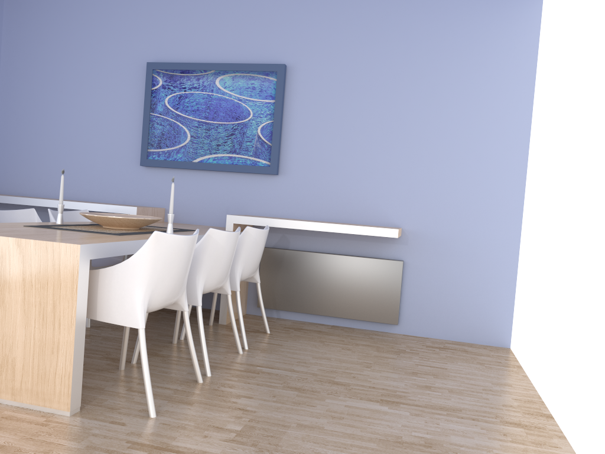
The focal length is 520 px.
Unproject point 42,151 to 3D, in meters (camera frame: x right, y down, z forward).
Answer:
(-2.44, -0.71, 4.91)

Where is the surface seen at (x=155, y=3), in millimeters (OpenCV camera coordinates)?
(-1298, -1969, 4612)

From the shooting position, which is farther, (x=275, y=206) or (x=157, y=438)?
(x=275, y=206)

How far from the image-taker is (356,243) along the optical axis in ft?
13.9

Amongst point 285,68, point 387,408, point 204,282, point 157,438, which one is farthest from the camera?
point 285,68

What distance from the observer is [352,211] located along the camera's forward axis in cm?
424

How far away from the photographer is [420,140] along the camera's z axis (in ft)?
13.5

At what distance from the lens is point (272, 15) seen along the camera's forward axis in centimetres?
436

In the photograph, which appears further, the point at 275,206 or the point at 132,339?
the point at 275,206

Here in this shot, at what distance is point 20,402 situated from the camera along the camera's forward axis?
2234 mm

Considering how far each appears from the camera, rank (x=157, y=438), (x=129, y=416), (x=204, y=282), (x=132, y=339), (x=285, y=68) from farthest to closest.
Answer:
1. (x=285, y=68)
2. (x=132, y=339)
3. (x=204, y=282)
4. (x=129, y=416)
5. (x=157, y=438)

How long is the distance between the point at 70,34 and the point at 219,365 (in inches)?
140

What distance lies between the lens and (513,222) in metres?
3.95

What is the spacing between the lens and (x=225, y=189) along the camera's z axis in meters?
4.49

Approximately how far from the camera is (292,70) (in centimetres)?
433

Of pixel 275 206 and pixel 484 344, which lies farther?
pixel 275 206

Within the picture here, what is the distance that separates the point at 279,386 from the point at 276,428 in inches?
20.3

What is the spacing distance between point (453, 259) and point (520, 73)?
148 centimetres

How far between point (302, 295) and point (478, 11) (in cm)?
258

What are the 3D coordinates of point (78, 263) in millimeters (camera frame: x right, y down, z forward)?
(-919, 149, 2153)

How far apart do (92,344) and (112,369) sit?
519 millimetres

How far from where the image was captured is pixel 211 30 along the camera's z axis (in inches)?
177

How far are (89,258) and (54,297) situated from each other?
21cm
